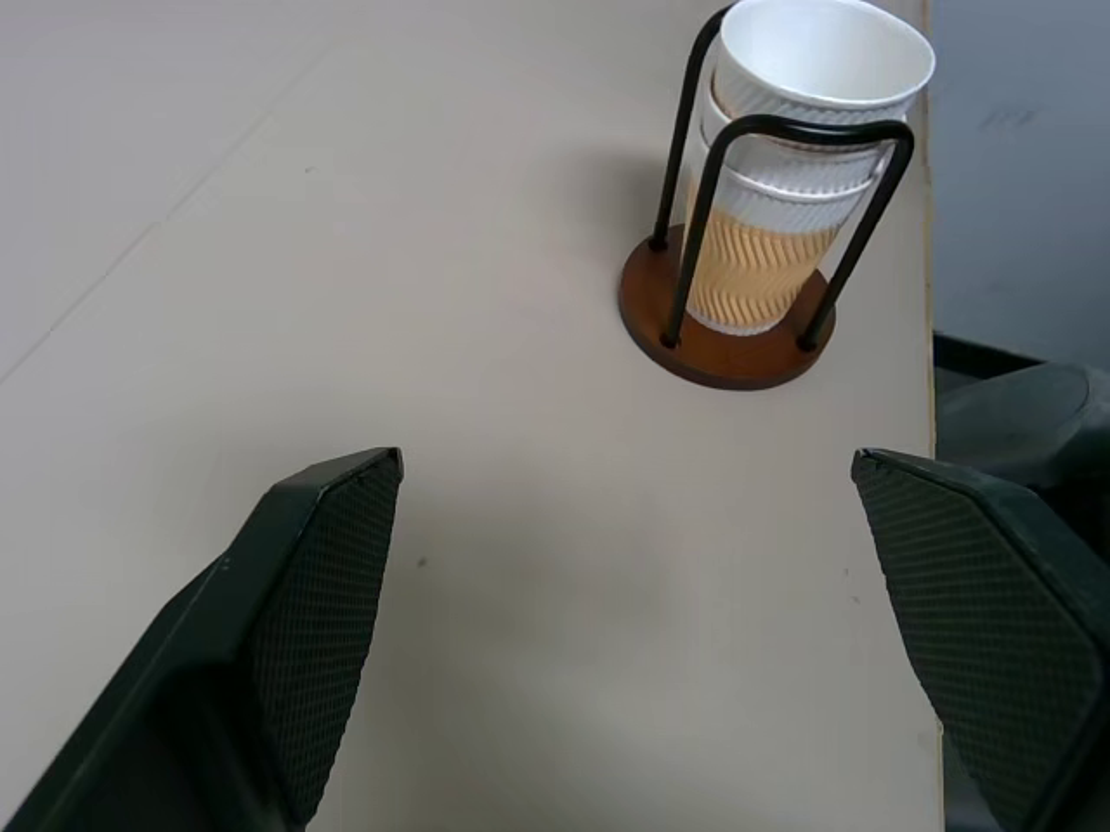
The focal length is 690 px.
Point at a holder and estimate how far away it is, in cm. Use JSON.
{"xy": [656, 278], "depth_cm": 33.6}
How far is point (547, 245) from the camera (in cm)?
35.4
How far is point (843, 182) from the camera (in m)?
0.237
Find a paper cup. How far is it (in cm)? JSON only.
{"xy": [826, 61], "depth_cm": 25.3}
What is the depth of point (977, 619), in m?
0.074
